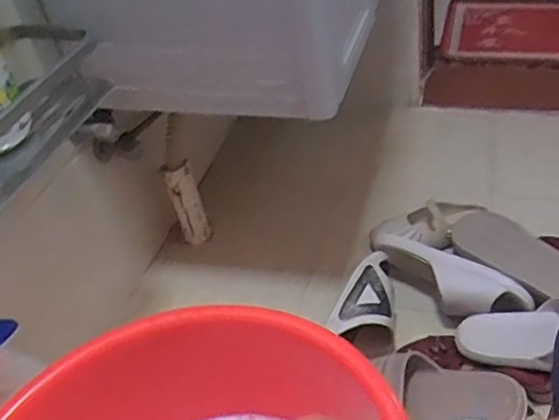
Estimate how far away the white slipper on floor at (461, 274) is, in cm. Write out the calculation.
Edges: (374, 247), (534, 307)
Physical span ≈ 26.8 cm
Apparent span = √((534 − 374)² + (307 − 247)²) = 171 px
Focal length ≈ 610 px
Depth = focal length × physical span / apparent span = 610 × 26.8 / 171 = 95.6 cm
